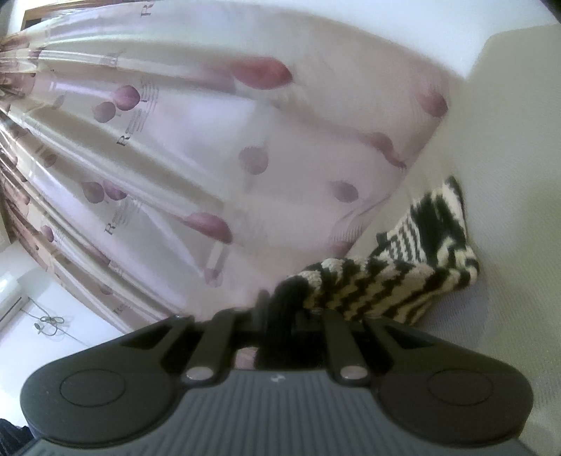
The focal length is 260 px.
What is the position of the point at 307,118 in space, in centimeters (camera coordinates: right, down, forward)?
(5.6, -24.7, 51.1)

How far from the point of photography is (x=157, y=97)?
0.574 metres

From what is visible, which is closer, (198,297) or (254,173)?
(254,173)

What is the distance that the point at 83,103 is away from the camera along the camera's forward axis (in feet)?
2.117

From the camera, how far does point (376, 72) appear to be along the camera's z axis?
1.364ft

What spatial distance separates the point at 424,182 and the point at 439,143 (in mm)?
91

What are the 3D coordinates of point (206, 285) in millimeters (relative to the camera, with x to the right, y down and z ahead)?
(-270, 181, 911)

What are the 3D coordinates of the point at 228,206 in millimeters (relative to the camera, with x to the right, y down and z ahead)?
(-135, -74, 661)

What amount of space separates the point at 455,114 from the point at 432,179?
0.503 ft

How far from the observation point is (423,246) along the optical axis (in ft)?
0.995

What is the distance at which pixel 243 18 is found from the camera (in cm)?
40.0

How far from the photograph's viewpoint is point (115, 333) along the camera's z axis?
1.415 m

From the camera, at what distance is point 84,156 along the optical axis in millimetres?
679

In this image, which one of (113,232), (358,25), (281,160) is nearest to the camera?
(358,25)

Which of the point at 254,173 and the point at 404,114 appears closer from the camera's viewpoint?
the point at 404,114

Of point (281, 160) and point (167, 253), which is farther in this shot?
point (167, 253)

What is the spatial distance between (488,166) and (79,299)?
196.8 cm

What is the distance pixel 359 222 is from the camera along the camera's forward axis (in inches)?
24.93

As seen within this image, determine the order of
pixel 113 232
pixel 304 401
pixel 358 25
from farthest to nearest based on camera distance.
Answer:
pixel 113 232
pixel 358 25
pixel 304 401

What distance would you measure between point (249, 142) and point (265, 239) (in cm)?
25.0

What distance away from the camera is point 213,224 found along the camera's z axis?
665 mm

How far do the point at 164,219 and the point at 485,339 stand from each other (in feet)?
2.793

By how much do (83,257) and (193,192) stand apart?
0.843 meters
